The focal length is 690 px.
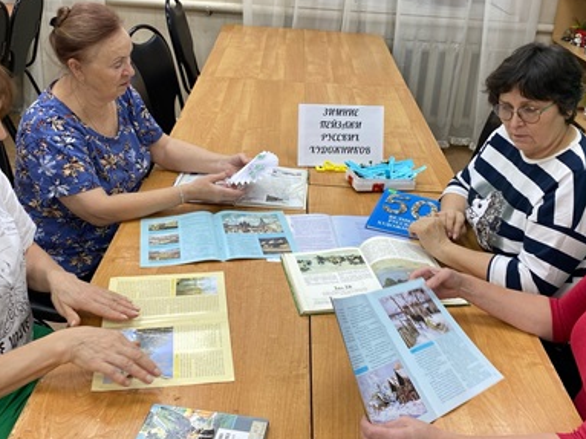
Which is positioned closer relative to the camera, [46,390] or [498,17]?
[46,390]

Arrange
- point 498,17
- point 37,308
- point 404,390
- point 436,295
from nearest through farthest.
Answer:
1. point 404,390
2. point 436,295
3. point 37,308
4. point 498,17

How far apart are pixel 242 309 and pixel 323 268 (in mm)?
231

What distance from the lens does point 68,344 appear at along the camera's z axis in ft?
3.85

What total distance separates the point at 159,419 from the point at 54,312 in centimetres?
69

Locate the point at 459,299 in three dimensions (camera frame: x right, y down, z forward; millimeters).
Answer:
(352, 168, 1442)

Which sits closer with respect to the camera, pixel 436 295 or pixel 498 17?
pixel 436 295

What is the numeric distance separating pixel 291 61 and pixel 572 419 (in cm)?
242

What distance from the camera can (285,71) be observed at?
3.09 meters

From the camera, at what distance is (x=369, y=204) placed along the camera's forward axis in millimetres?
1900

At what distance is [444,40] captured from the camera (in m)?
3.93

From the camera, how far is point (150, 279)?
1.45 m

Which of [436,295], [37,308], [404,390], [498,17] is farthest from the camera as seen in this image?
[498,17]

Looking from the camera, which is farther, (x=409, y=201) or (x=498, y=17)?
(x=498, y=17)

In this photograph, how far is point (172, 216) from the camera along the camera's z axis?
1.77 metres

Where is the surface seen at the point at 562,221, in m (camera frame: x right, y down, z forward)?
(0.58, 0.00, 1.45)

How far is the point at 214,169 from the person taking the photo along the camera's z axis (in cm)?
206

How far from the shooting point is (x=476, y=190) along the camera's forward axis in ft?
5.93

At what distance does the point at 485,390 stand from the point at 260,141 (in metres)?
1.32

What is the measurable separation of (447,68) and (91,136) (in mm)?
2651

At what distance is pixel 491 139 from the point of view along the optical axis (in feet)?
5.87

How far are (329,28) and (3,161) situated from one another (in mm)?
2485

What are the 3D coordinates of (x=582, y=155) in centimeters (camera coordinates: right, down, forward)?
(63, -14, 149)
